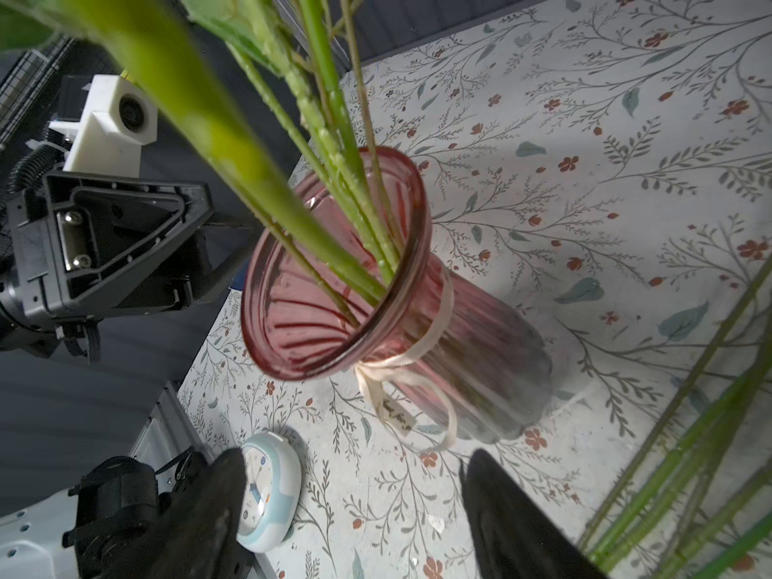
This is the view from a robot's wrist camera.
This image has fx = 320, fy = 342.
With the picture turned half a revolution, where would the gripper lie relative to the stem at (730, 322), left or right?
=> right
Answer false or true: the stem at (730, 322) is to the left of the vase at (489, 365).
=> false
